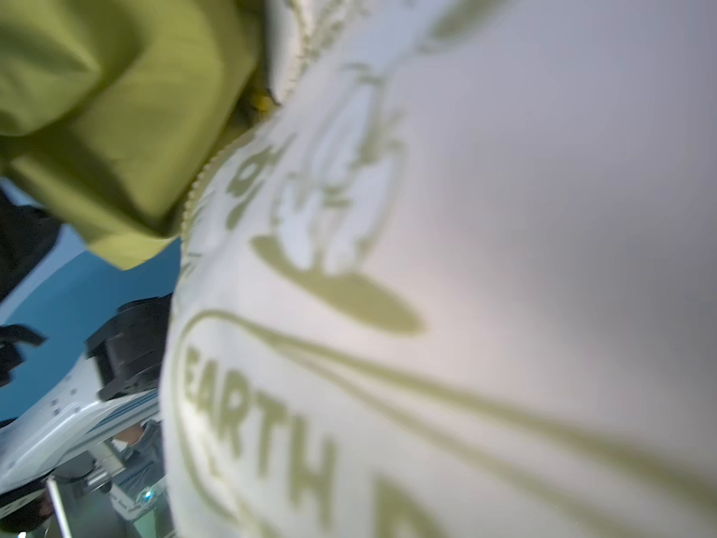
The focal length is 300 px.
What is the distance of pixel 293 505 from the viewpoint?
0.071 meters

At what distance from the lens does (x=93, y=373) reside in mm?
343

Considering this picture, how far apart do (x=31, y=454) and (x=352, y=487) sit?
49.4 cm

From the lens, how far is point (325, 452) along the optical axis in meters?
0.068

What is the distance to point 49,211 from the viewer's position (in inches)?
6.81

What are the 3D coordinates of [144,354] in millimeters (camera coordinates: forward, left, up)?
(327, 209, -77)

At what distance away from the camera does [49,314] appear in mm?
564

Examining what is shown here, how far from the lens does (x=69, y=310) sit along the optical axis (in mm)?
579

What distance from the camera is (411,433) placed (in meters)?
0.059

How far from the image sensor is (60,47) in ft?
0.376

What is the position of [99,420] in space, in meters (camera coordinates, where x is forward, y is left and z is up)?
(0.390, 0.294, -0.161)

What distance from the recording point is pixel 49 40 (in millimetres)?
114

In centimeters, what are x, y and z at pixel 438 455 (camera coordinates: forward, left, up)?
(5.6, -1.5, -3.1)
